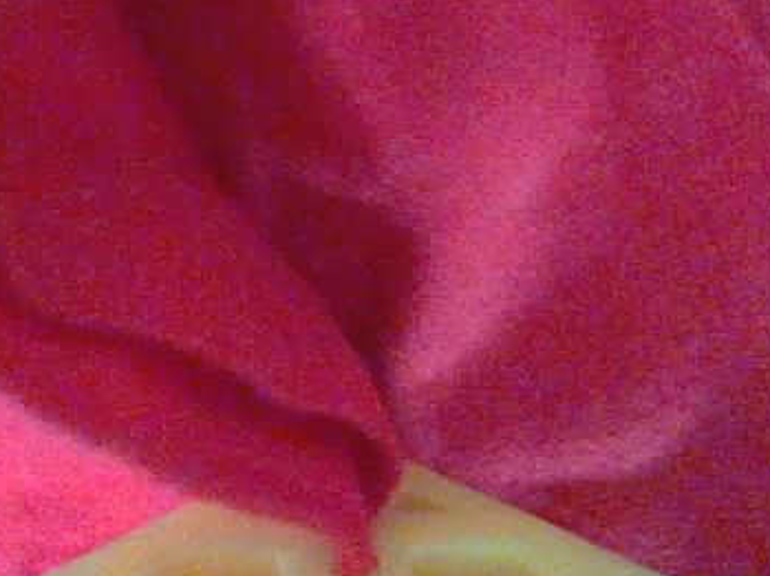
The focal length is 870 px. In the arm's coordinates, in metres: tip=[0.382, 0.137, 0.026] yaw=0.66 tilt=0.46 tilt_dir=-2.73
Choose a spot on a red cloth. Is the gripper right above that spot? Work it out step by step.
Red cloth: at (250, 76)
Where the gripper would land: (387, 443)
Offset right in the image ≈ -0.013 m
Offset up in the image ≈ 0.045 m
Image right, in the arm's axes = (cos(yaw), sin(yaw)) = (cos(0.66), sin(0.66)) = (0.790, 0.613)
Image up, in the arm's axes = (-sin(yaw), cos(yaw)) = (-0.613, 0.790)
Move = offset right · image right + offset up · image up = -0.013 · (0.790, 0.613) + 0.045 · (-0.613, 0.790) = (-0.038, 0.028) m
Goal = tip + move = (0.382, 0.137) + (-0.038, 0.028) = (0.344, 0.165) m
Distance to move = √((-0.038)² + 0.028²) = 0.047 m
Lined up (within 0.02 m)? 0.047 ≥ 0.02, so no
